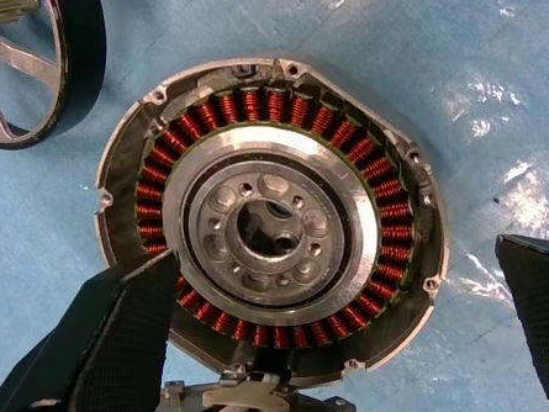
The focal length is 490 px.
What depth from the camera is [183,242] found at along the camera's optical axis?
0.456 feet

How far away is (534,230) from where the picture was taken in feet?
0.473

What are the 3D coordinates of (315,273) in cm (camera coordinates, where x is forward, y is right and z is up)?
(13.3, 1.1, -1.8)

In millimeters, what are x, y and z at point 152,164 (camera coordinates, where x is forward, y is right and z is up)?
(136, -34, 11)

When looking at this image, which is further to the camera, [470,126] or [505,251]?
[470,126]

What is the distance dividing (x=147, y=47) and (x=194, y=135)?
0.131ft

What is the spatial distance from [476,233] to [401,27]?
2.61 inches

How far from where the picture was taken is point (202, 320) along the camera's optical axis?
0.148 metres

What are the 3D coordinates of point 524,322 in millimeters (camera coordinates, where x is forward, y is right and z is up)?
(93, 48, -23)

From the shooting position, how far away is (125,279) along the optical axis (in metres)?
0.082

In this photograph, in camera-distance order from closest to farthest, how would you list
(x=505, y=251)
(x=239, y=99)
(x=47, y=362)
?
1. (x=47, y=362)
2. (x=505, y=251)
3. (x=239, y=99)

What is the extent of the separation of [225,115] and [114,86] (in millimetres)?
52

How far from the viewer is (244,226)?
0.138 meters

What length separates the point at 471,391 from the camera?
0.174 m

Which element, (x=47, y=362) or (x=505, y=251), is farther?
(x=505, y=251)

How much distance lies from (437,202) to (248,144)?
0.165 ft

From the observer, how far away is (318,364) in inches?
5.66

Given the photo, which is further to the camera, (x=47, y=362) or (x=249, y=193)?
(x=249, y=193)

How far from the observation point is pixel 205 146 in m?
0.128

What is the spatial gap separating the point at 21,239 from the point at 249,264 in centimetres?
12.5

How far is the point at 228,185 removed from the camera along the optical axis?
13.0 cm

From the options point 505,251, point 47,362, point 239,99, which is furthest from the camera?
point 239,99

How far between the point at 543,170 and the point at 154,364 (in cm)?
11.8
